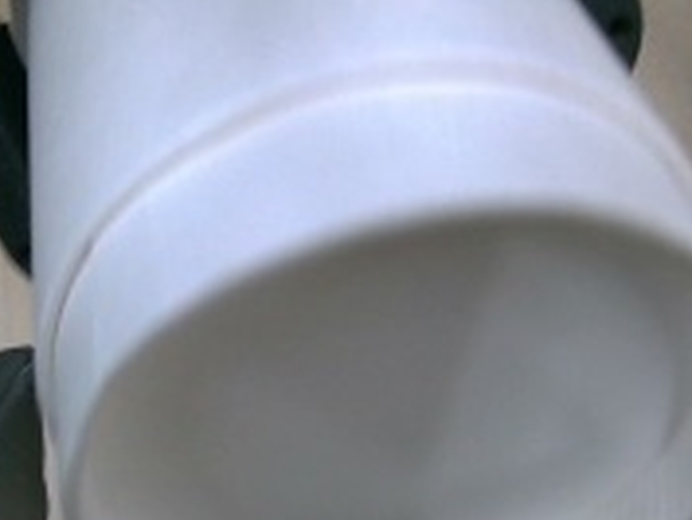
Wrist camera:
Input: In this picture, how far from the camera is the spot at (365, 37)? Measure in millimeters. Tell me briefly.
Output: The spot at (365, 37) lies at roughly 65 mm from the camera.
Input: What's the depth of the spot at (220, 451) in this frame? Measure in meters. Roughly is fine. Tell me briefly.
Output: The spot at (220, 451) lies at roughly 0.07 m from the camera.
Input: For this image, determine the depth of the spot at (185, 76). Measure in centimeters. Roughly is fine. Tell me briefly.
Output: The spot at (185, 76) is at a depth of 7 cm.
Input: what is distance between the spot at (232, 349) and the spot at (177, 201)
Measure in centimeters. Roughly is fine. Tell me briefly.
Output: The real-world distance between the spot at (232, 349) and the spot at (177, 201) is approximately 1 cm.
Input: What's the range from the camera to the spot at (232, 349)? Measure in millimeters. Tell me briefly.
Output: Relative to the camera, the spot at (232, 349) sits at a depth of 63 mm.
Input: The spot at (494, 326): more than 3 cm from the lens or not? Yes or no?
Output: Yes
